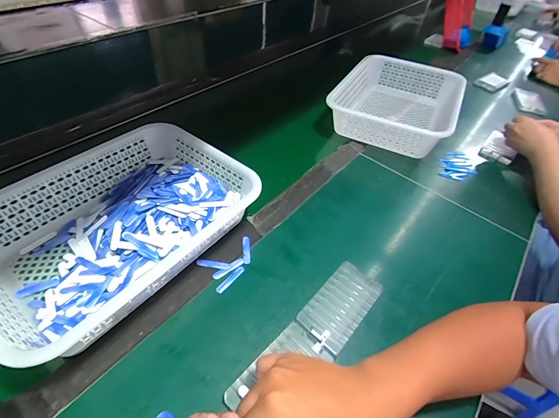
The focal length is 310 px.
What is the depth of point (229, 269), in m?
0.44
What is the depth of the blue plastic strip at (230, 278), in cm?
43.5
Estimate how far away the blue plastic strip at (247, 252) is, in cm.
47.1
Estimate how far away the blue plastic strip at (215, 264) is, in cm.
44.9
